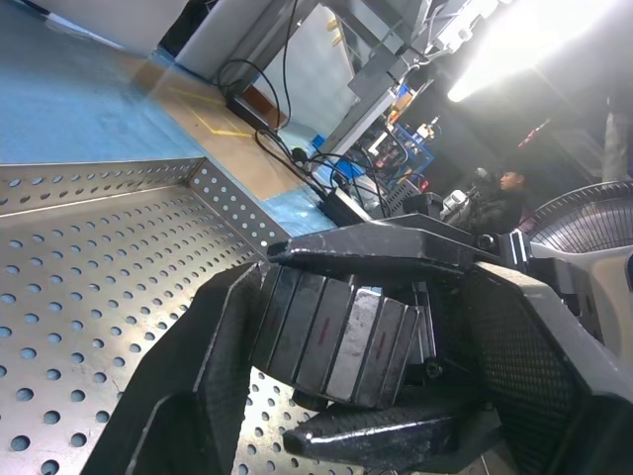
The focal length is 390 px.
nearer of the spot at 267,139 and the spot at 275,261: spot at 275,261
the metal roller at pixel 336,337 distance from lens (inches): 3.3
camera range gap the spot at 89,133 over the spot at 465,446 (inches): 10.6
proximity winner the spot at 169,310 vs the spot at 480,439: spot at 480,439
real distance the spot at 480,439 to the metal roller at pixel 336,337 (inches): 1.9
